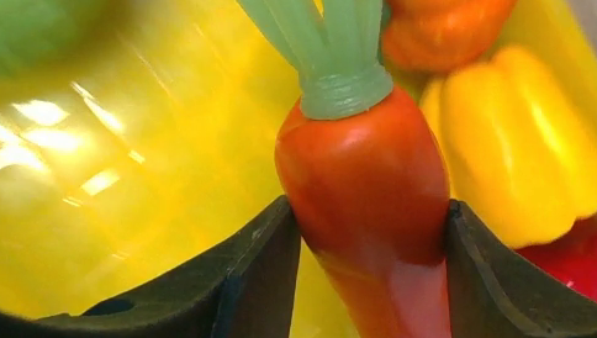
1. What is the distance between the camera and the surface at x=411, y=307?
5.6 in
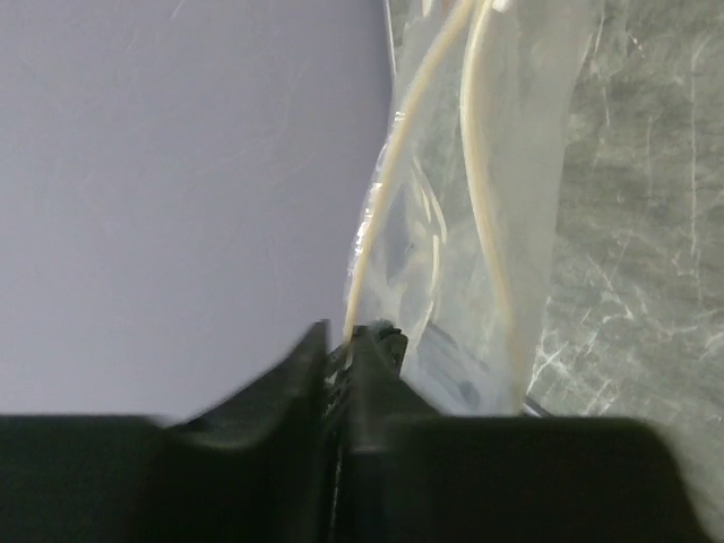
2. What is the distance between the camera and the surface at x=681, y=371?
10.5 in
